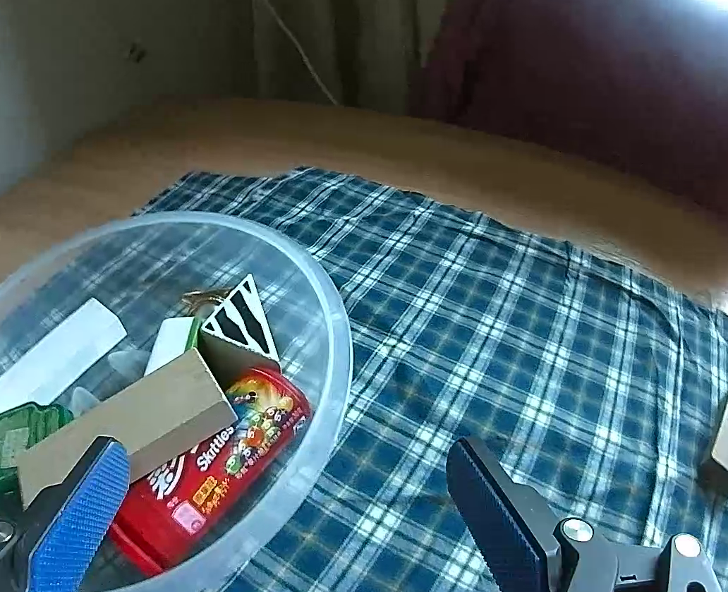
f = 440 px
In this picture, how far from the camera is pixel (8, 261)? approximately 27.5 centimeters
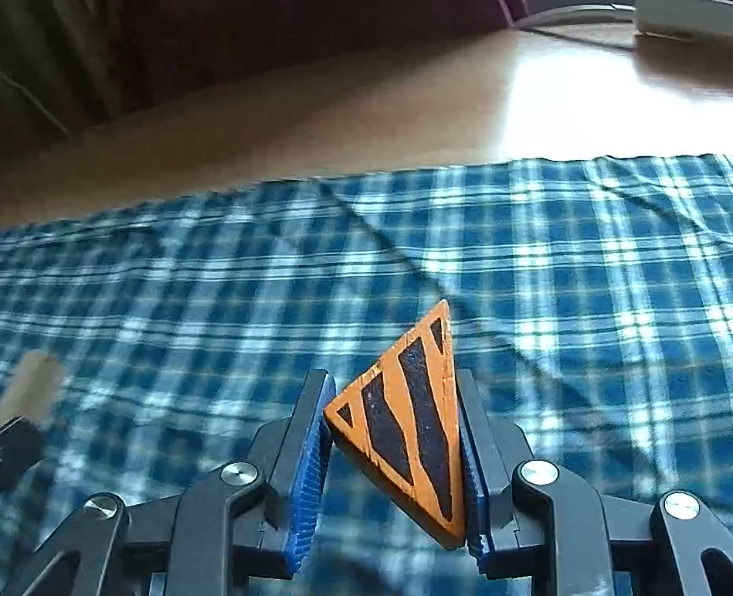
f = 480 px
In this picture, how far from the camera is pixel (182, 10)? approximately 39.4 centimeters
